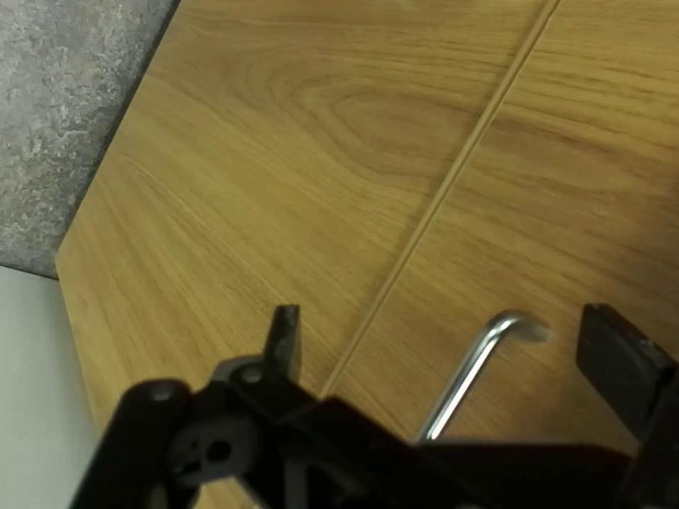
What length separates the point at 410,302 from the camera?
0.238 metres

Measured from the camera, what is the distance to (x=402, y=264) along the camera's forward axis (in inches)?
9.80

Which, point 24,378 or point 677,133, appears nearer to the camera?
point 677,133

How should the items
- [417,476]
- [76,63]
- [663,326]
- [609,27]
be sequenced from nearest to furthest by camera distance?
1. [417,476]
2. [663,326]
3. [609,27]
4. [76,63]

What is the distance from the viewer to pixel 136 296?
502 mm

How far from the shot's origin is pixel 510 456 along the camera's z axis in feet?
0.303

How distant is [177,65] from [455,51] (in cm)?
46.0

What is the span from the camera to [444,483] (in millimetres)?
75

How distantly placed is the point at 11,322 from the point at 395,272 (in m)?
0.669

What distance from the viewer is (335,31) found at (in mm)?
358

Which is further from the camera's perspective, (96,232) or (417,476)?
(96,232)

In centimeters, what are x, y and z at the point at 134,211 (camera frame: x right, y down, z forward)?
(-22.9, -4.8, 57.8)

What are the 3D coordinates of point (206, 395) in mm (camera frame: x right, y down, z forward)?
(-30, 32, 116)

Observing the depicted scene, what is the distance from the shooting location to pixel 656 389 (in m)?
0.122

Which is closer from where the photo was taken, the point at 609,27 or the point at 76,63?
the point at 609,27

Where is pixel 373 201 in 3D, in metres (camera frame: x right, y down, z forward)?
(0.018, -0.028, 0.278)

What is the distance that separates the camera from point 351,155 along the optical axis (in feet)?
0.996

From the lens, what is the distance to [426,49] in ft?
0.922

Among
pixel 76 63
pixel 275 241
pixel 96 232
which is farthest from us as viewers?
pixel 76 63

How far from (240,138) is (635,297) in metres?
0.332

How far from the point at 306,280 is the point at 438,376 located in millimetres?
111

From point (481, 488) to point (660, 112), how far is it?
0.522 feet

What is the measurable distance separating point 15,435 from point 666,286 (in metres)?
0.589
